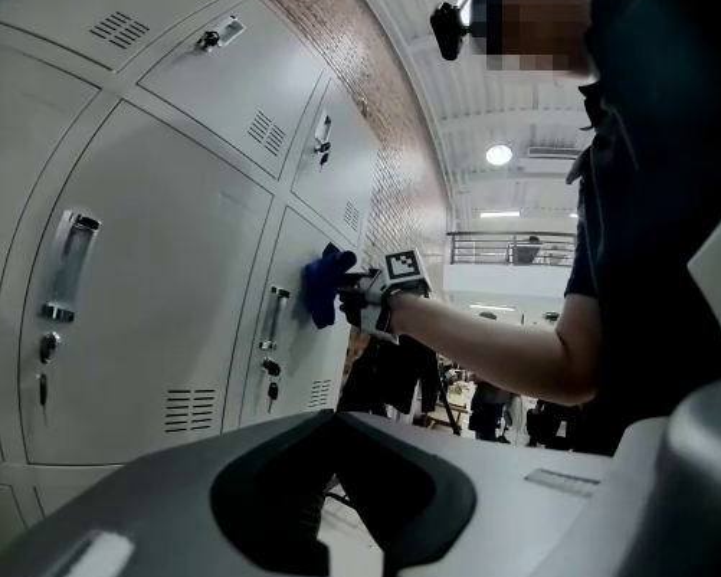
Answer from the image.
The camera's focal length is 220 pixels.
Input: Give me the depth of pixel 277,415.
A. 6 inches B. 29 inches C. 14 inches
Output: C
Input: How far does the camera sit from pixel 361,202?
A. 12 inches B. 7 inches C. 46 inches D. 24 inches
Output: D
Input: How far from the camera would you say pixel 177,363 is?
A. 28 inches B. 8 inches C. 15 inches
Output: B
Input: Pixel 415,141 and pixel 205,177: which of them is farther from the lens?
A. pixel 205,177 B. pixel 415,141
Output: B
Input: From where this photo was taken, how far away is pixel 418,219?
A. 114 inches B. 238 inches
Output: A
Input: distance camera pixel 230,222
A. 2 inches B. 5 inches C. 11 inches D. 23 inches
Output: C
